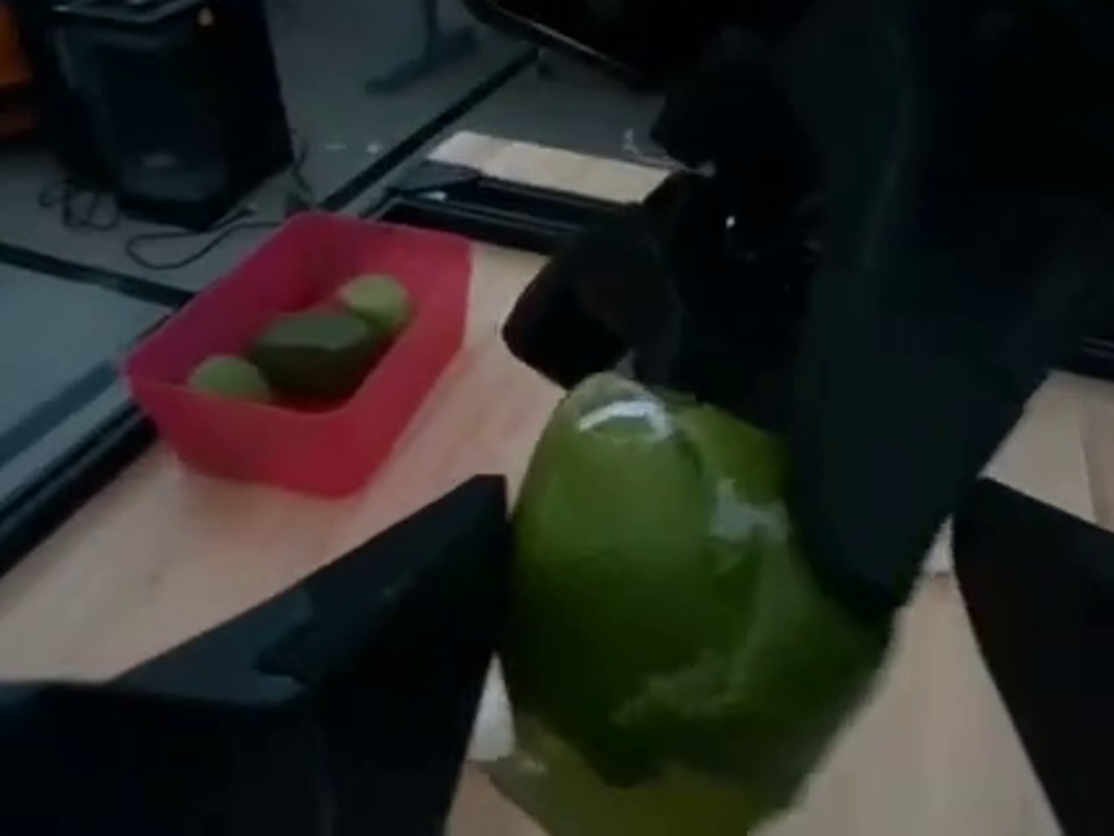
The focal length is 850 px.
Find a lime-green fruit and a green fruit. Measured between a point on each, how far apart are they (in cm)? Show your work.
Lime-green fruit: pixel (691, 665), depth: about 8.5 cm
Green fruit: pixel (227, 378), depth: about 43.5 cm
Gap in the image plane: about 23.3 cm
Depth gap = 43.5 - 8.5 = 35.0 cm
Straight-line distance = sqrt(gap in the image plane^2 + depth gap^2) = sqrt(23.3^2 + 35.0^2) = 42.0 cm
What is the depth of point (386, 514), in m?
0.446
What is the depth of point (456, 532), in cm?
8.7
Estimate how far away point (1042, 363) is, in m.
0.098
